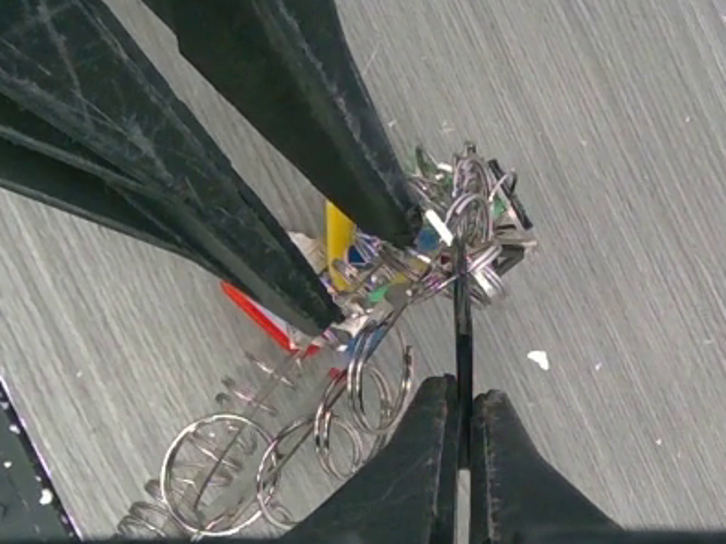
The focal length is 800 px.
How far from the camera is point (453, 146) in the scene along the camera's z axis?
33.7cm

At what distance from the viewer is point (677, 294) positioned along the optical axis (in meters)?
0.344

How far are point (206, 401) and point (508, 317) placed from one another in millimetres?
126

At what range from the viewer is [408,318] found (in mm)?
328

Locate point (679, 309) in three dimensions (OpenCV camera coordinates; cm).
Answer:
(14.3, 1.7, 34.4)

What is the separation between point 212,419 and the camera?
0.316m

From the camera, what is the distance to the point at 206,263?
5.92 inches

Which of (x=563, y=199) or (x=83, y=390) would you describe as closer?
(x=83, y=390)

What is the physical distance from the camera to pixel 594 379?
33.6cm

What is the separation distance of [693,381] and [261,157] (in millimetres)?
212

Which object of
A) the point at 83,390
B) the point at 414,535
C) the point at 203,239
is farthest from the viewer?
the point at 83,390

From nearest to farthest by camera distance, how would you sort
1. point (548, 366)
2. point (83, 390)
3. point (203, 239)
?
point (203, 239) → point (83, 390) → point (548, 366)

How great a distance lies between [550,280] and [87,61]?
10.12 inches

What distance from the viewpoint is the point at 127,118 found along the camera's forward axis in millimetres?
116

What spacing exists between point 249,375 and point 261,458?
3.3 centimetres

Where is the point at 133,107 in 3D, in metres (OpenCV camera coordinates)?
(-0.031, -0.022, 0.116)

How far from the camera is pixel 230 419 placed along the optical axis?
0.317 meters

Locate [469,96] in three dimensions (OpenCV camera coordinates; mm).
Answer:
(46, -75, 339)

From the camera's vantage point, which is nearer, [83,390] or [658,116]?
[83,390]

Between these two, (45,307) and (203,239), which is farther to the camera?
(45,307)

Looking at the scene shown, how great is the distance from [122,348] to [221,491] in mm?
66

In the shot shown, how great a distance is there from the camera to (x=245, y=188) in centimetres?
13.2

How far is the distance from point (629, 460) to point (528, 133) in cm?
15.0
